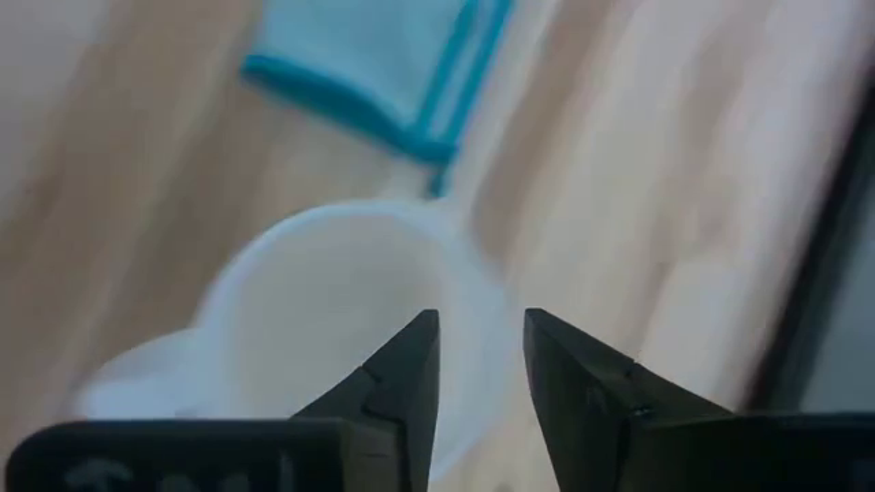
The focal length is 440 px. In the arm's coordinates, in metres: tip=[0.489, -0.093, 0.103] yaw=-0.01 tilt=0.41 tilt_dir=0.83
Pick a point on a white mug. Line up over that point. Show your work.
White mug: at (360, 264)
Where the gripper would land: (398, 274)
Error right in the image ≈ -0.018 m
Error up in the image ≈ 0.006 m
Image right, in the arm's axes = (cos(yaw), sin(yaw)) = (cos(-0.01), sin(-0.01)) = (1.000, -0.010)
Image up, in the arm's axes = (-sin(yaw), cos(yaw)) = (0.010, 1.000)
Move = error right * image right + error up * image up = -0.018 * (1.000, -0.010) + 0.006 * (0.010, 1.000) = (-0.018, 0.006) m
Goal = tip + move = (0.489, -0.093) + (-0.018, 0.006) = (0.471, -0.087) m
Length of the move = sqrt((-0.018)^2 + 0.006^2) = 0.019 m
Lined up before the move (within 0.02 m)? 0.019 < 0.02, so yes
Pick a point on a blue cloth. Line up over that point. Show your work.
Blue cloth: at (378, 60)
Where the gripper would land: (398, 274)
Error right in the image ≈ -0.012 m
Error up in the image ≈ 0.092 m
Image right, in the arm's axes = (cos(yaw), sin(yaw)) = (cos(-0.01), sin(-0.01)) = (1.000, -0.010)
Image up, in the arm's axes = (-sin(yaw), cos(yaw)) = (0.010, 1.000)
Move = error right * image right + error up * image up = -0.012 * (1.000, -0.010) + 0.092 * (0.010, 1.000) = (-0.011, 0.092) m
Goal = tip + move = (0.489, -0.093) + (-0.011, 0.092) = (0.478, -0.001) m
Length of the move = sqrt((-0.011)^2 + 0.092^2) = 0.093 m
Lined up before the move (within 0.02 m)? 0.093 >= 0.02, so no
